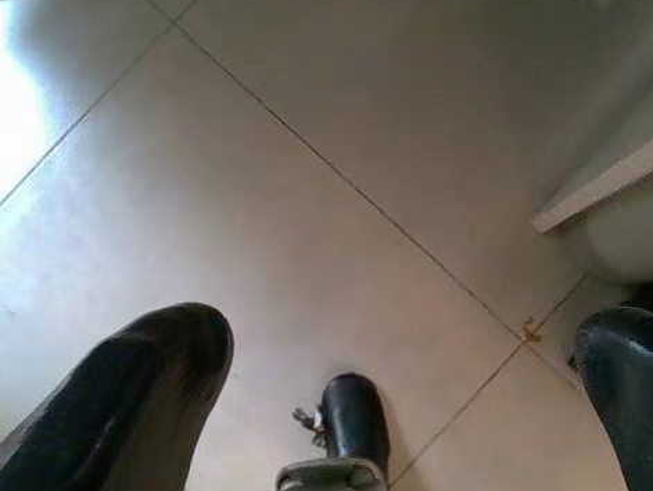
Input: What distance separates the surface at [302, 248] from the surface at [542, 261]? [centimeters] A rough figure will do. Number only.
Output: 28
Input: What's the depth of the surface at [444, 377] in this frame? [centimeters] A rough figure will do. Number only.
Output: 63
Input: The surface at [351, 289] to the surface at [444, 377], how far? [centimeters] A rough figure will do. Number only.
Output: 15
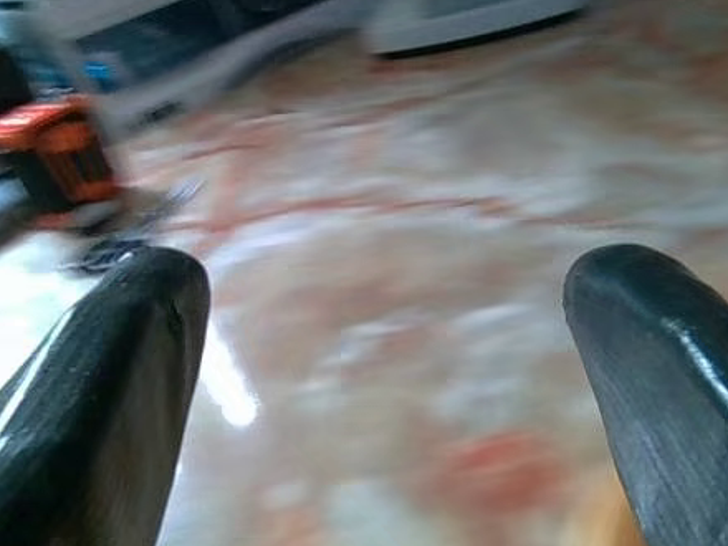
Input: What distance separates the surface at [283, 30] from the surface at [326, 401]? [centimeters] A rough figure will do. Number only.
Output: 75
Input: What's the depth of the surface at [588, 181] in this frame? [centimeters] A rough figure will do. Number only.
Output: 39
Input: The surface at [601, 219] to the surface at [493, 174], how far? [centimeters] A rough figure will do. Number only.
Output: 9
